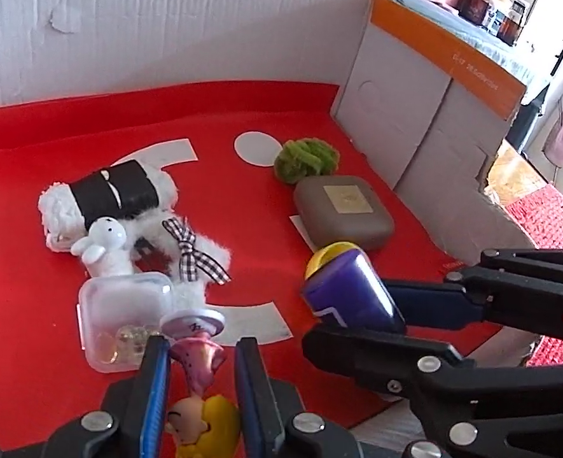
Where along the depth axis is the spot at pixel x=516, y=138, counting from the camera? -> Estimated at 1.518 m.
Where along the depth axis is the spot at pixel x=82, y=151, counting from the camera? -> Estimated at 0.198 m.
Where along the depth axis is the spot at pixel x=136, y=295, counting from the camera? -> Estimated at 0.127 m.
Where along the depth axis is the spot at pixel x=291, y=92, counting from the camera? -> Estimated at 0.267 m.
Where along the depth axis is the spot at pixel x=413, y=101, counting from the camera? -> Estimated at 0.235 m.
Where along the depth axis is the spot at pixel x=473, y=201, counting from the camera? -> Estimated at 0.211 m.
What's the camera depth reading for the spot at pixel x=292, y=111? -> Approximately 0.278 m.
